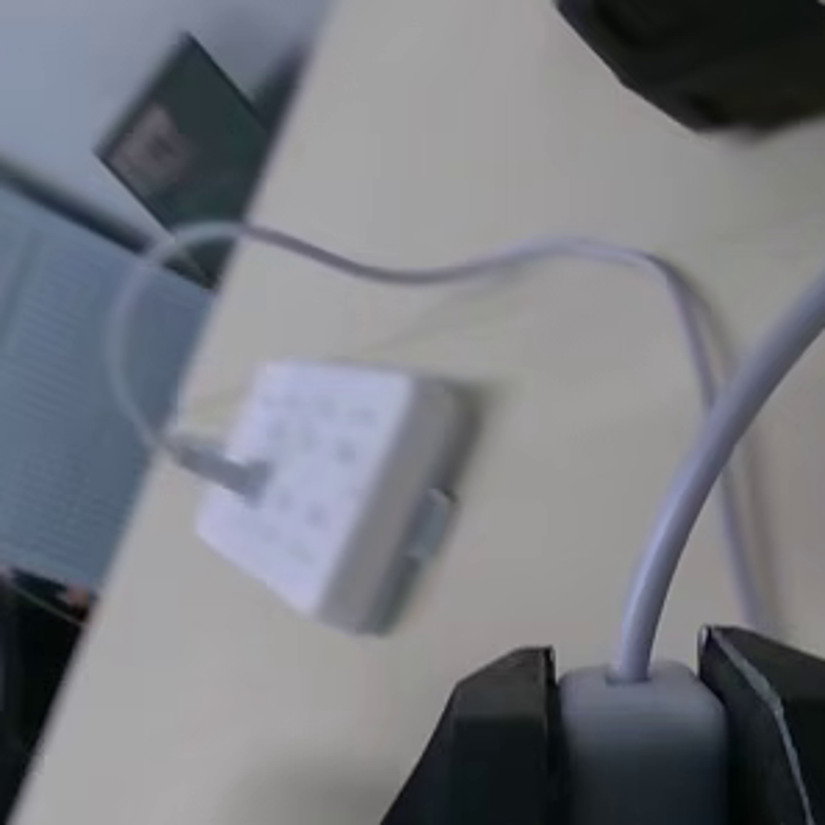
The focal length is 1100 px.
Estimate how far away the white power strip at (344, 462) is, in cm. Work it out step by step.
Real size ~ 8.2 cm
Endpoints: (288, 604), (381, 371)
Size in the image = sqrt((381 - 288)**2 + (604 - 371)**2) = 251 px
Depth = focal length * real size / size in the image = 1100 * 8.2 / 251 = 35.9 cm
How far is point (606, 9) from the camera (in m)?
0.257
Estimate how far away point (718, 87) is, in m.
0.271
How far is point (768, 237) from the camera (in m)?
0.271
